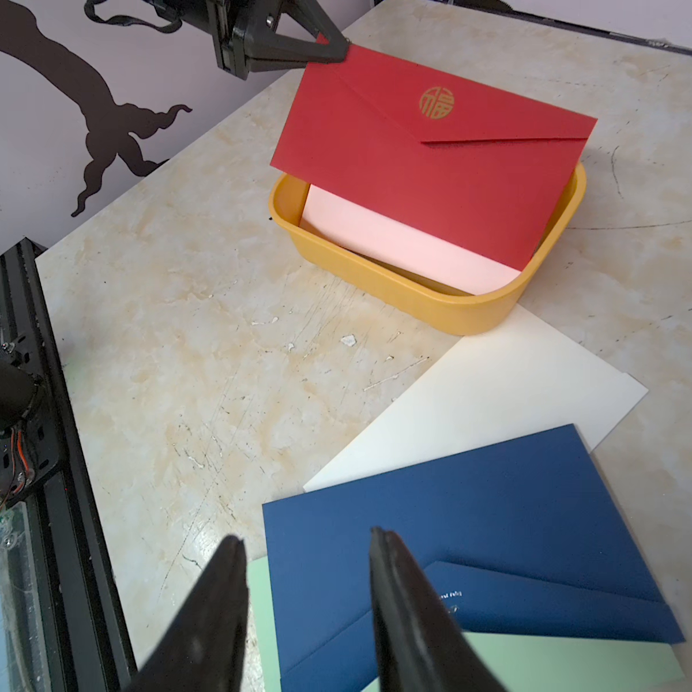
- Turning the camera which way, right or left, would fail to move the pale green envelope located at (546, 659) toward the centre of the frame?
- left
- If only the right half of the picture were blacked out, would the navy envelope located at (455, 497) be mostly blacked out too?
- yes
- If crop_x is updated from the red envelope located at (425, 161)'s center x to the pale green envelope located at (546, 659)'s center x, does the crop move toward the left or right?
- right
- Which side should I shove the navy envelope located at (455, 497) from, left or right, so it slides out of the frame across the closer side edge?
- left
